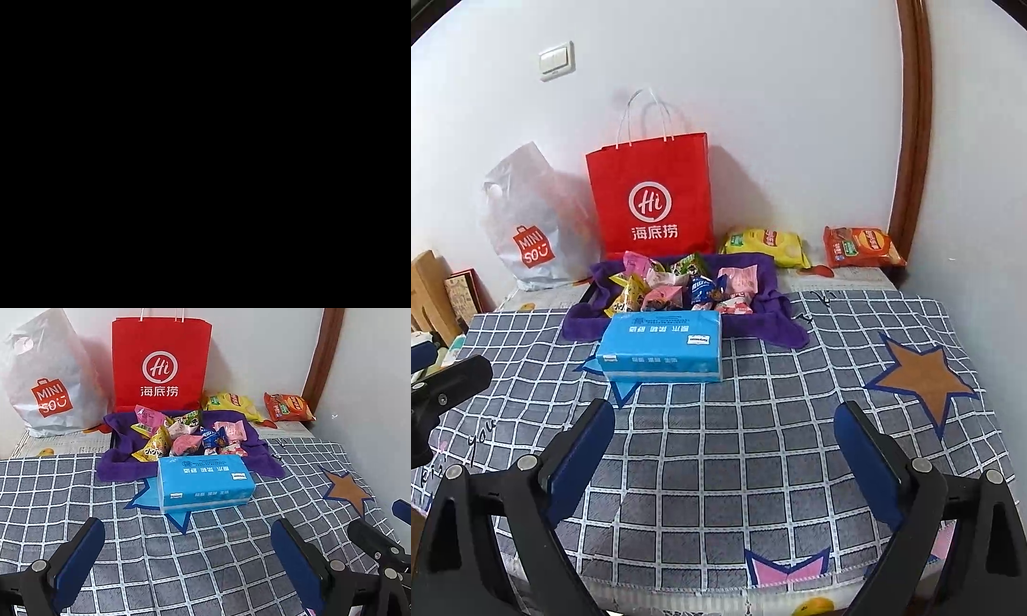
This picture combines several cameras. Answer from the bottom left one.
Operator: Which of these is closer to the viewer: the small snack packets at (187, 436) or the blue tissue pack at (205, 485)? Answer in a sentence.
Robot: It looks like the blue tissue pack is nearer.
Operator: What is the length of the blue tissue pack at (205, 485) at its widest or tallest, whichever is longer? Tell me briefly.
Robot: Around 15.7 centimeters, longest side.
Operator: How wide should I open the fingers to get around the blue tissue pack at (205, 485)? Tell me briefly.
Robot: Probably around 9.2 centimeters.
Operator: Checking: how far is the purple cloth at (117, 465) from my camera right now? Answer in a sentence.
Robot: That's 38.0 centimeters.
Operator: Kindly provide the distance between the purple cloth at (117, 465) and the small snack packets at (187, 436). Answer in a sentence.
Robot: It's about 15.5 centimeters.
